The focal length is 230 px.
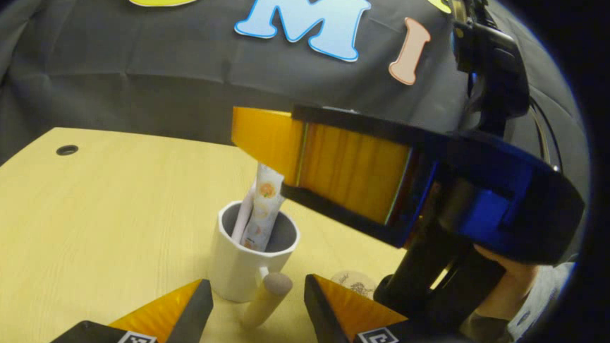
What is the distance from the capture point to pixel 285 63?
65.0 cm

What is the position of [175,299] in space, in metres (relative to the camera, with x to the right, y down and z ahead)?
(-0.068, 0.082, 0.092)

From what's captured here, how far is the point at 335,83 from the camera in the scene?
0.711m

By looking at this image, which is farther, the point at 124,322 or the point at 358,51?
the point at 358,51

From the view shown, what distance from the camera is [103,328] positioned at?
4.0 centimetres

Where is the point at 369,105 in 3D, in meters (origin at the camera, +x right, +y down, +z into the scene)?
(0.229, -0.252, 0.719)

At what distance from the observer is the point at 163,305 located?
0.267ft

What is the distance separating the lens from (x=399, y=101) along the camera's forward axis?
0.686 meters

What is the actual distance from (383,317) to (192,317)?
100 millimetres

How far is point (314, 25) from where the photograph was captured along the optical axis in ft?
1.923

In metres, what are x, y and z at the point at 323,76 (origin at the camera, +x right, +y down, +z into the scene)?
(0.077, -0.361, 0.703)

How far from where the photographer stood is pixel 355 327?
0.079 meters

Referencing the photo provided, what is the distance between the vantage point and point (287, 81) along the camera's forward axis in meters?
0.682

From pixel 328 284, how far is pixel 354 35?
0.783 meters

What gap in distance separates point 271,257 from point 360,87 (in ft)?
2.274

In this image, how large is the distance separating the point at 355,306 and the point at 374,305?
0.037 ft

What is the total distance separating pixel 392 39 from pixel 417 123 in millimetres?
333

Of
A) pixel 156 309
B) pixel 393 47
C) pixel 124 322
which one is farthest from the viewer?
pixel 393 47

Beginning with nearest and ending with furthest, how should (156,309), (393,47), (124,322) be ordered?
(124,322) < (156,309) < (393,47)

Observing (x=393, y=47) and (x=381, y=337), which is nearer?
(x=381, y=337)

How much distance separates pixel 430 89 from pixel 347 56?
0.304 metres

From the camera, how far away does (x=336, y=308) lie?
0.098 metres
